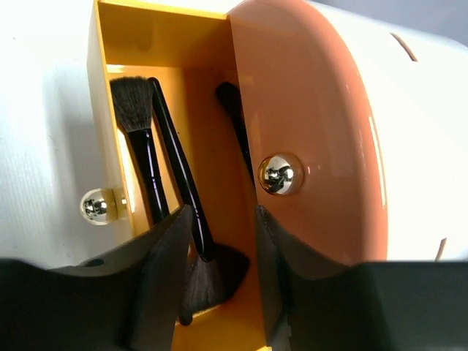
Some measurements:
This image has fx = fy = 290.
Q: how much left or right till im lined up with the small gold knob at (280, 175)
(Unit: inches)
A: Around 1.1in to the right.
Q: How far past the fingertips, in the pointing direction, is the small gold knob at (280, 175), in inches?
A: Looks like 0.3in.
